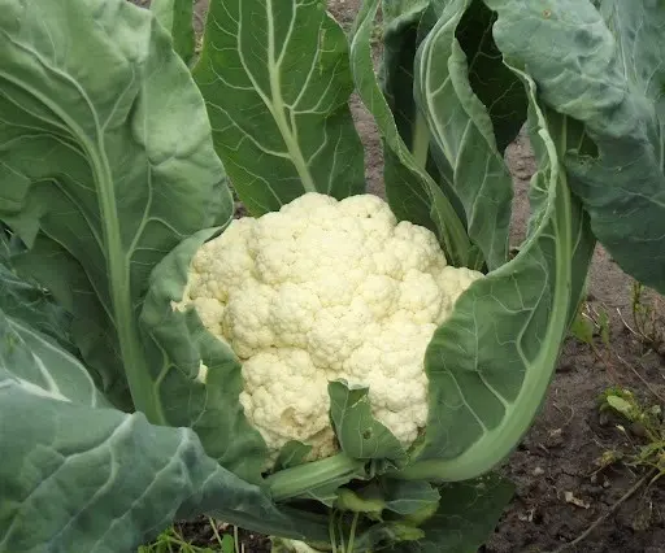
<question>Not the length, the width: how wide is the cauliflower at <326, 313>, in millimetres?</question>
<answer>That'd be about 167 millimetres.</answer>
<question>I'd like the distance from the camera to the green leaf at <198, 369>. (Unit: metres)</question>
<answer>0.963 metres, roughly.</answer>
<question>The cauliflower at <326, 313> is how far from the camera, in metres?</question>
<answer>Approximately 1.044 metres.</answer>
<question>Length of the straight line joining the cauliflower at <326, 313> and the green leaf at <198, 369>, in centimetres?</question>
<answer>Roughly 11.4 centimetres in a straight line.</answer>
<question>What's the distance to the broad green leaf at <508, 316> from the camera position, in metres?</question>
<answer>It's 0.977 metres away.</answer>
